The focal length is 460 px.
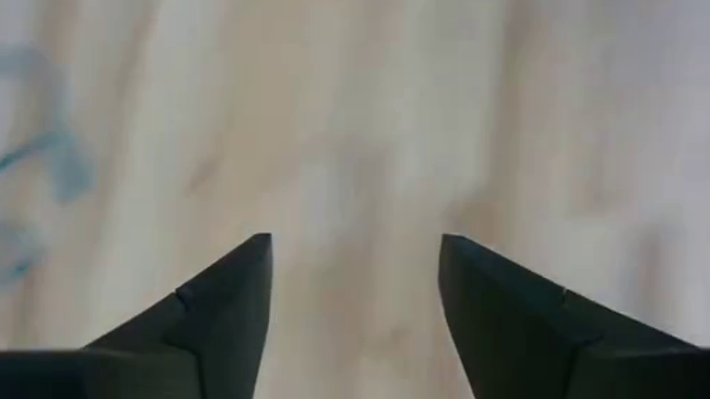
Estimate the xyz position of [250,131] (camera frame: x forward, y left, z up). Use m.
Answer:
(0.224, 0.052, 0.034)

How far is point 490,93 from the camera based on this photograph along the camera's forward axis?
0.23m

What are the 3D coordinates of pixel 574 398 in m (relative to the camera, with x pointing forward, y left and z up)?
(0.065, -0.030, -0.027)

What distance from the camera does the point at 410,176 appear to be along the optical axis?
22.2 centimetres

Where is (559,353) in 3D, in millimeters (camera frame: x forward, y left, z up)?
(68, -29, -22)

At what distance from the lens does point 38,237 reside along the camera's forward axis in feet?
0.72

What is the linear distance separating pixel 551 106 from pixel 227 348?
0.20 metres

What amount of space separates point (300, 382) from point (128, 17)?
0.20 meters

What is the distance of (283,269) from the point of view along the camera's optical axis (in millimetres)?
219

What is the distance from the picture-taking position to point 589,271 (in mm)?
219

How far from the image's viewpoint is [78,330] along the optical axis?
21.7cm

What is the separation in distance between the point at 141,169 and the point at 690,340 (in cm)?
26.7

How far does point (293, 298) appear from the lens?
21.8 cm

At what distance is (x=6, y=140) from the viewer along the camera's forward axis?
0.736 feet

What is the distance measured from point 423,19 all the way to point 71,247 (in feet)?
0.69

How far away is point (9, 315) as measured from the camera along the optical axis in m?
0.22

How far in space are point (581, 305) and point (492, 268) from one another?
0.057 feet

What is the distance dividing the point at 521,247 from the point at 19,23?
284 mm
